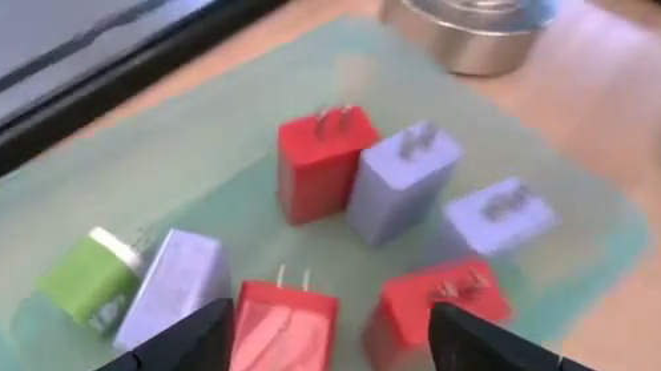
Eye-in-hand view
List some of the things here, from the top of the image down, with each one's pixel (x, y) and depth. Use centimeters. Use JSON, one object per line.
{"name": "round metal container", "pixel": [478, 37], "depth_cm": 30.0}
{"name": "red plug adapter", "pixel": [318, 161], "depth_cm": 20.4}

